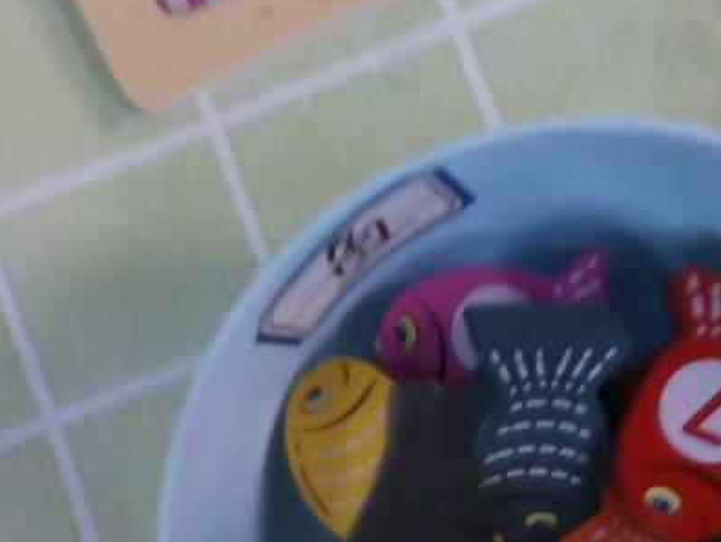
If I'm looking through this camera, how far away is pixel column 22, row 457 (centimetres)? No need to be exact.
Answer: Close to 21 centimetres.
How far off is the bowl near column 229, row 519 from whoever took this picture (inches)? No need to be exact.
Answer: Roughly 7 inches.
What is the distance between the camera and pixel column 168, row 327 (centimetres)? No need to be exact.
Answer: Depth: 21 centimetres.
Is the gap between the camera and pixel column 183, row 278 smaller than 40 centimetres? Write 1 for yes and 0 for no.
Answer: 1
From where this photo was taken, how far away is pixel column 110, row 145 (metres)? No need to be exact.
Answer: Somewhere near 0.21 metres.
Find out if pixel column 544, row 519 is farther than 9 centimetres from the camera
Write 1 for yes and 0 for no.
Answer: 1
